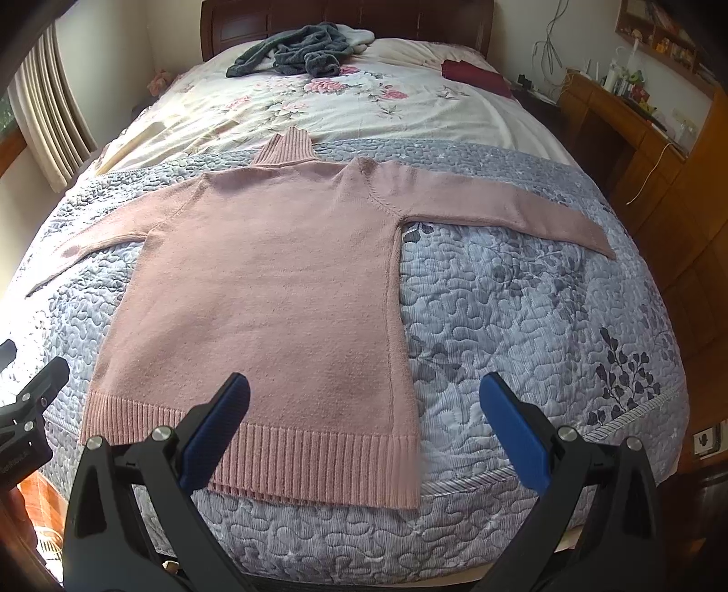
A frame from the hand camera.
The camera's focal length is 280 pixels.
Need depth of the dark red folded cloth seen at <476, 76> from the camera. A rough figure will do. -> 89 cm
Which is the more faraway one, point <300, 533> or the bed seen at <546, 282>? -> the bed seen at <546, 282>
What's the depth to point <460, 145>? A rough figure will do. -> 56 cm
Is it the case that point <586, 269> is closer to the camera than point <202, 491>? -> nope
Point <208, 177> further away than point <157, 423>? -> yep
Quick sanity check: point <346, 374> more than 12 cm out from the camera? -> yep
